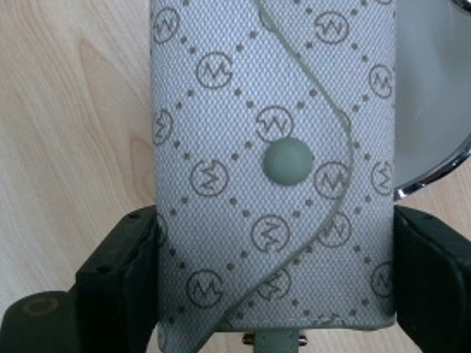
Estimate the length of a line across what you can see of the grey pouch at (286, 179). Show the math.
Physical size ≈ 5.4 cm
Opposite edges: (157, 179), (390, 179)
Size in pixels = 390 − 157 = 233 px
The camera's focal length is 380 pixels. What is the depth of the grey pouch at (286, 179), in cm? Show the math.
Distance from the camera = focal length × physical size ÷ size in pixels = 380 × 5.4 ÷ 233 = 8.8 cm
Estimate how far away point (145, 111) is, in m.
0.204
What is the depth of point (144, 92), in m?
0.202
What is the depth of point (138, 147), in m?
0.205
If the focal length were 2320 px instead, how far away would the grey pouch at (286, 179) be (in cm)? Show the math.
Distance from the camera = focal length × physical size ÷ size in pixels = 2320 × 5.4 ÷ 233 = 53.8 cm
